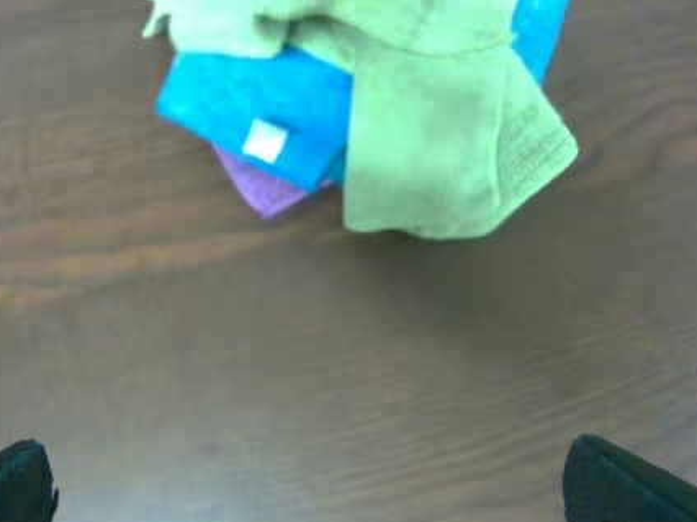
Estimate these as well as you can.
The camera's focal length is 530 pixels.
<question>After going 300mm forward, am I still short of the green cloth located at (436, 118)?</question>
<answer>No</answer>
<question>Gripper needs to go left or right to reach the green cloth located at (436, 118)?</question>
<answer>Hmm, right.</answer>
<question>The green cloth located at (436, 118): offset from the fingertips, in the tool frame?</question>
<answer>Go 72mm to the right, 36mm up and 225mm forward.</answer>
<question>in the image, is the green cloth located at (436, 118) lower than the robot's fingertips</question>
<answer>No.</answer>
